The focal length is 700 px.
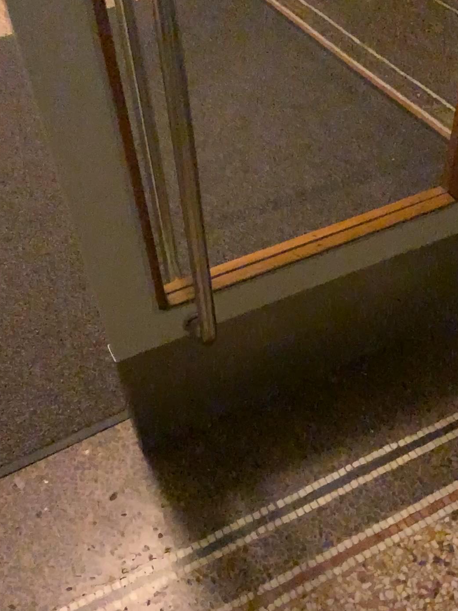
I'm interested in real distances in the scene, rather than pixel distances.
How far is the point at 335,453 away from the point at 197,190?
66 cm

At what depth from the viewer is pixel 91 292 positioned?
115 centimetres

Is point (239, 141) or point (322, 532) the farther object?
point (239, 141)

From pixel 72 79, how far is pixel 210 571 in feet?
3.06

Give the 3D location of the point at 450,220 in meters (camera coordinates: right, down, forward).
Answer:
(0.45, -0.17, 1.40)

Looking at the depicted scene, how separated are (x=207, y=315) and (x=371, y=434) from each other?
55 cm

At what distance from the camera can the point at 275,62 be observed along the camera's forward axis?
2622 mm

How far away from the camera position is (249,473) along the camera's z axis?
1.48 metres

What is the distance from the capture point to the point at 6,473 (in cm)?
151

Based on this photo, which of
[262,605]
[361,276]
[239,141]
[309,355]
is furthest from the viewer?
[239,141]

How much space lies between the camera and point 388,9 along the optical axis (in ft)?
9.38

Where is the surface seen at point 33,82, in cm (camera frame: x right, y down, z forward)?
(-25, -28, 87)

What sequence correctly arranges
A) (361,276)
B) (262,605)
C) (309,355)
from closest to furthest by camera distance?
(262,605) < (361,276) < (309,355)

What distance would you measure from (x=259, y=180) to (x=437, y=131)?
0.62 metres

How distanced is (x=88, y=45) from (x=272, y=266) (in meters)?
0.58

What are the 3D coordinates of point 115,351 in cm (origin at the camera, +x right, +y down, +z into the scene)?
(-21, 8, 127)

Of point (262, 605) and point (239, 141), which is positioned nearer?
point (262, 605)

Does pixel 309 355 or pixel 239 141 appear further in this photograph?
pixel 239 141

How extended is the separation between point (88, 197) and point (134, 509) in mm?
712

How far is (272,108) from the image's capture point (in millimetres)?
2402

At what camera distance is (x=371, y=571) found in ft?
4.34

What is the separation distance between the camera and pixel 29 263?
6.43 feet

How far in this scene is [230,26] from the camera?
287 cm
